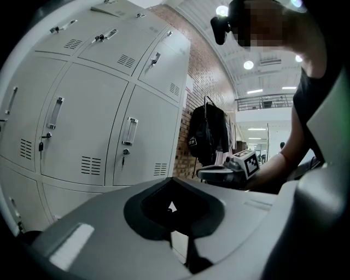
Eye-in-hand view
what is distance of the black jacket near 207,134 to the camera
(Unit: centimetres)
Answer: ~85.0 cm
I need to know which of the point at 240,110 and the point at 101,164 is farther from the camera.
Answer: the point at 240,110
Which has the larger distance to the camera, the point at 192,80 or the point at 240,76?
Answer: the point at 240,76
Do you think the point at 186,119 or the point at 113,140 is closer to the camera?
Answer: the point at 113,140
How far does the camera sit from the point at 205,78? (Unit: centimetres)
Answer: ~153.3 cm
